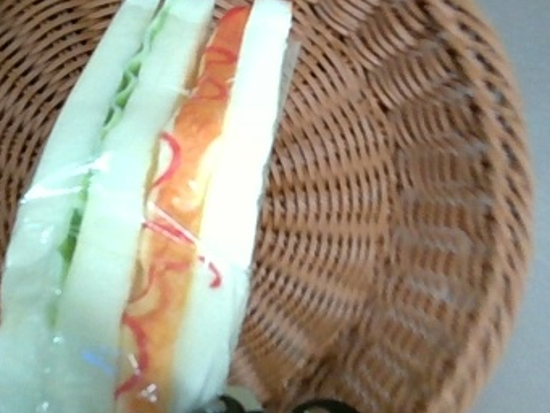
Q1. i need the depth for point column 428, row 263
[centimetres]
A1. The camera is 27.6 centimetres from point column 428, row 263.

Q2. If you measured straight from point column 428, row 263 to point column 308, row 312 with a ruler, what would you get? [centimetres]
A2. The distance is about 5.7 centimetres.

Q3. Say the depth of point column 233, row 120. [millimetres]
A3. It's about 145 millimetres away.

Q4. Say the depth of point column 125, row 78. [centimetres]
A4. It's roughly 14.9 centimetres from the lens.

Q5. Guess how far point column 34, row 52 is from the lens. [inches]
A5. I'd estimate 9.8 inches.

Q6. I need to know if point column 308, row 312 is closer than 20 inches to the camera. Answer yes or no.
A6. Yes

